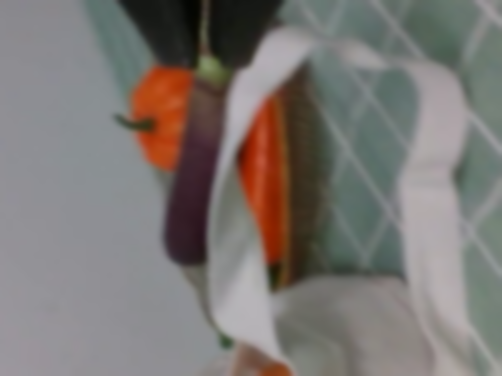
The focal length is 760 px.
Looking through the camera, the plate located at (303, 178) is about 430 millimetres away.
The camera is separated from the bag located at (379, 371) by 320 millimetres.
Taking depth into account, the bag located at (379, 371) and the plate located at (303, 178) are 139 millimetres apart.
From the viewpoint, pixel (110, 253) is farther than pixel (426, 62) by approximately 367 millimetres.
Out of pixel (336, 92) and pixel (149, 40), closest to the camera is pixel (149, 40).
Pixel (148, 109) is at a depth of 548 millimetres.
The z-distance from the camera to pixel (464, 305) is 327 millimetres.
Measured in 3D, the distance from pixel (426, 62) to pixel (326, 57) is 114 millimetres.
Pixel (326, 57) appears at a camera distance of 404 millimetres.
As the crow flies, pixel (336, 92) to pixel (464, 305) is 132 millimetres.
